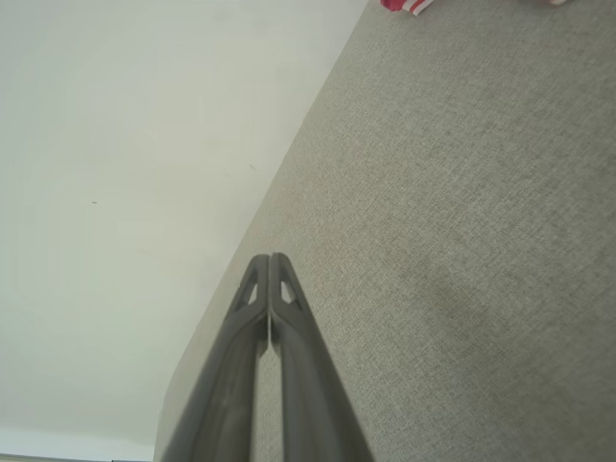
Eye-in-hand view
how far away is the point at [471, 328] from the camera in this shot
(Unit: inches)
5.7
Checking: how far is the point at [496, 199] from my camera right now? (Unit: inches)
6.2
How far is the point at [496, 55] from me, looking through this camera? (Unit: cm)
19.0
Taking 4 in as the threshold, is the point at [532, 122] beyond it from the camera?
Yes
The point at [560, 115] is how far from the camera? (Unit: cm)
14.8
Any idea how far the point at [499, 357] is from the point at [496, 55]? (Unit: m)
0.164
